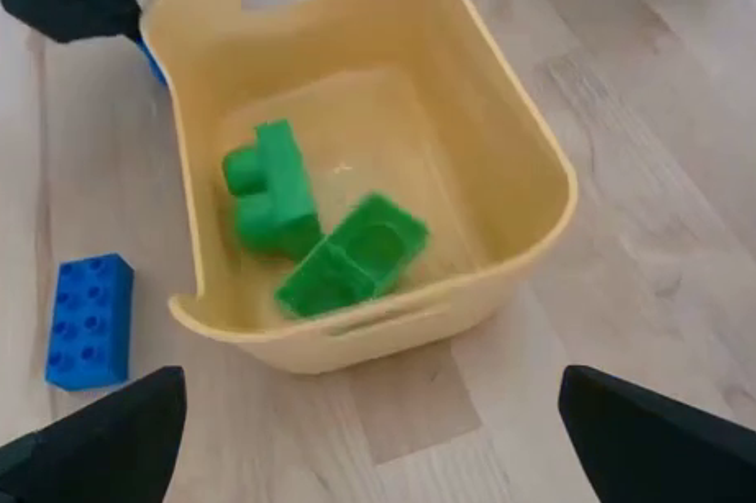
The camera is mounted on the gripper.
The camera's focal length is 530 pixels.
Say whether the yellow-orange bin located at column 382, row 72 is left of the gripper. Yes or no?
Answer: No
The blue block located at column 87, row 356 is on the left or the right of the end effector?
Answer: Left
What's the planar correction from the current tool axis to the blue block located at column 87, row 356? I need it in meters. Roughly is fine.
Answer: Left: 0.12 meters, down: 0.05 meters
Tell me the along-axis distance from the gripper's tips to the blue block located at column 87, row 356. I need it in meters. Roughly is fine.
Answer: About 0.11 meters
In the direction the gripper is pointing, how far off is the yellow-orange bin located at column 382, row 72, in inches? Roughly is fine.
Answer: About 9 inches
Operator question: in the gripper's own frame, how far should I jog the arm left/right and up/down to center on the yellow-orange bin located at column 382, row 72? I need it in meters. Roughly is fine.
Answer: Right: 0.02 meters, up: 0.07 meters
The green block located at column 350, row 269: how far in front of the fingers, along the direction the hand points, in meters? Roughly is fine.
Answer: About 0.11 meters
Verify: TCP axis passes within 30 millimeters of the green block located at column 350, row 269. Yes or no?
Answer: Yes
